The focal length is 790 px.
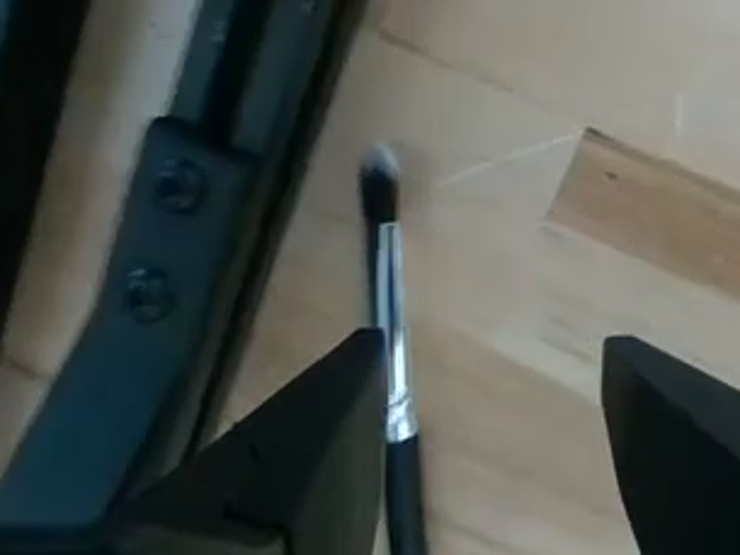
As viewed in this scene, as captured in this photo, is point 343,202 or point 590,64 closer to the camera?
point 590,64

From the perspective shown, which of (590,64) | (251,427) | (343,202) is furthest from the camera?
(343,202)

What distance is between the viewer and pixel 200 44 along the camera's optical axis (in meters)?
0.130

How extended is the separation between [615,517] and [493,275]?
1.97 inches

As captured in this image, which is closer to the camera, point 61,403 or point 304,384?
point 304,384

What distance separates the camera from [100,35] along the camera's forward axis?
6.35 inches

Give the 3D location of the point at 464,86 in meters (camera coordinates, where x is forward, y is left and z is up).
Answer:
(0.136, -0.017, 0.034)

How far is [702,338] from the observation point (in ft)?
0.431

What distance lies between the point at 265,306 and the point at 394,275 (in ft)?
0.095

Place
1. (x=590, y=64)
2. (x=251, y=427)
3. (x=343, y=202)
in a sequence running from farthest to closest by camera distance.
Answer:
1. (x=343, y=202)
2. (x=590, y=64)
3. (x=251, y=427)

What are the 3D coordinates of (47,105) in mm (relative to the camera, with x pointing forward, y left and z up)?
(164, 66, 36)

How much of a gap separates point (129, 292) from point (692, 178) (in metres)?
0.096

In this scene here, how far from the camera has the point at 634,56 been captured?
12.5 cm

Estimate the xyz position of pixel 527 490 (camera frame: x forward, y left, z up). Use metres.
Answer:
(0.149, -0.030, -0.040)

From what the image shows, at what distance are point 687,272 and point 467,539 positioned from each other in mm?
68

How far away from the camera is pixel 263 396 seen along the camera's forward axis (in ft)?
0.546

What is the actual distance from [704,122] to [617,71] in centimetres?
1.6

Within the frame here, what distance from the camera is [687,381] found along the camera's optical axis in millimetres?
87

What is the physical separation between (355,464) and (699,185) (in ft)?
0.258

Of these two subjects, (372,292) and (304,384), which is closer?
(304,384)

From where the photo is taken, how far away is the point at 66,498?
0.141 metres

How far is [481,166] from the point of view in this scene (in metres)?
0.138

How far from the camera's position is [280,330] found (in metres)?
0.161
